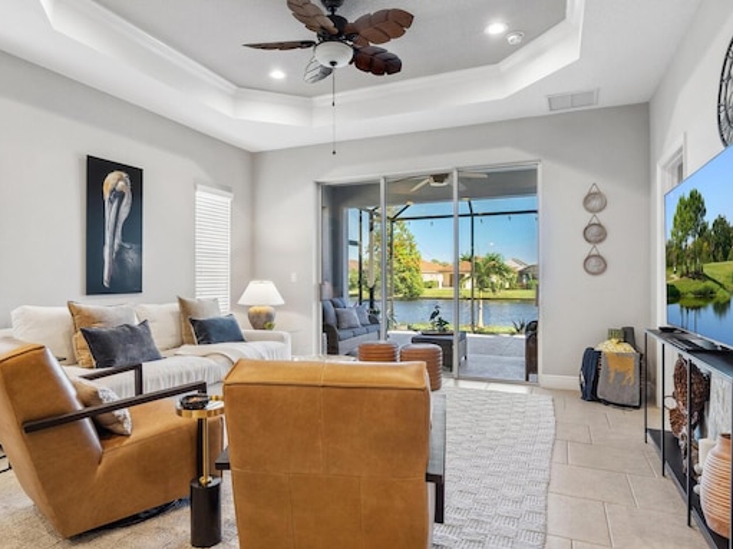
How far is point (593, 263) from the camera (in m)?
4.984
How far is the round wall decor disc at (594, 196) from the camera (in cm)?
498.4
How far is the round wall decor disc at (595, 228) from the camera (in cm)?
498.2
